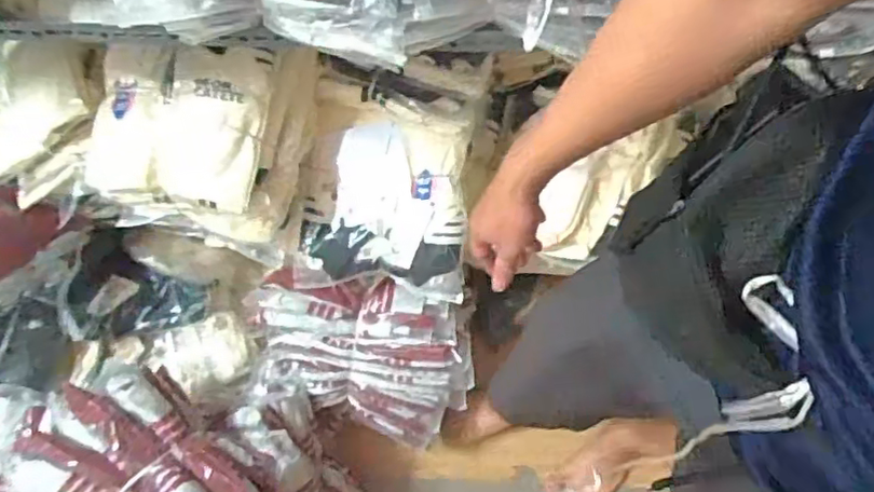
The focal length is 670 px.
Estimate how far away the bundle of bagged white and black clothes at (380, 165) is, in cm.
106.0
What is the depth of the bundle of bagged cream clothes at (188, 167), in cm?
94.0
